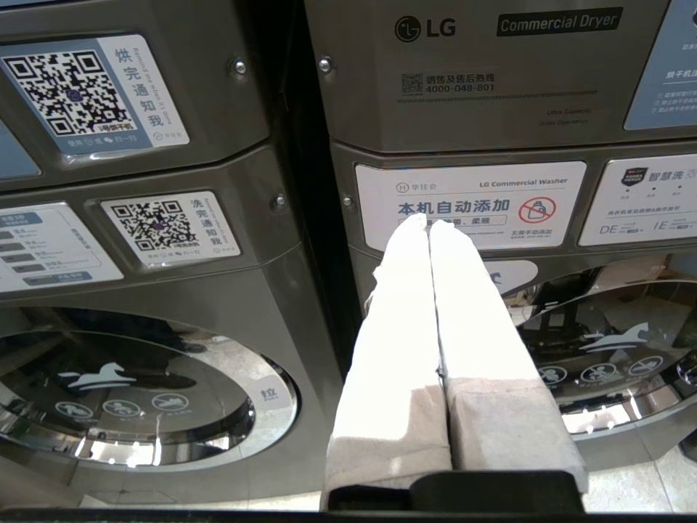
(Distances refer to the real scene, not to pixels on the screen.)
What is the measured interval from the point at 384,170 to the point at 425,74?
0.089 metres

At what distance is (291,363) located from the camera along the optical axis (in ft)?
2.146

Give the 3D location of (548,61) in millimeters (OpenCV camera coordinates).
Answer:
(132, -132, 304)

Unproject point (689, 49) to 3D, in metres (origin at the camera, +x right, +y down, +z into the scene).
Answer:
(0.223, -0.139, 0.294)

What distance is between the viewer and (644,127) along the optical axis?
0.341 m

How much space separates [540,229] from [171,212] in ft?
1.092

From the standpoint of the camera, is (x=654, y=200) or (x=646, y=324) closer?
(x=654, y=200)

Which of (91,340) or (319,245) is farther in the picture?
(91,340)

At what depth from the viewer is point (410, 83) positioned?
324 millimetres

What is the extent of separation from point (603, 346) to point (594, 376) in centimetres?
8.1

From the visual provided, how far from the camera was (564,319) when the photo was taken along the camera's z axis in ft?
1.937

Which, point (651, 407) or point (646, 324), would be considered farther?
point (651, 407)

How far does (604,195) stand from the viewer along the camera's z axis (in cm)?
39.6

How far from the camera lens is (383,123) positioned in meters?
0.350

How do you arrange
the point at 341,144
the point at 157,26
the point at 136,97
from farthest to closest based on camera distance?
the point at 341,144 → the point at 136,97 → the point at 157,26

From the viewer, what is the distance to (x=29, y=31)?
0.306m

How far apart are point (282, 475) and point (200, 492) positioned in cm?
20.3

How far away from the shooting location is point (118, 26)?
0.306 meters

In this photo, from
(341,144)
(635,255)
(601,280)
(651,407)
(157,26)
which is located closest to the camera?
(157,26)

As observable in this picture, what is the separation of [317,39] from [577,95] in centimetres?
18.5

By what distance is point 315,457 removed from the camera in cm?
94.9

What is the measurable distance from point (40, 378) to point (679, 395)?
0.987 m

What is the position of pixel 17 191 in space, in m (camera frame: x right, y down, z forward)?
(-0.267, -0.057, 0.404)
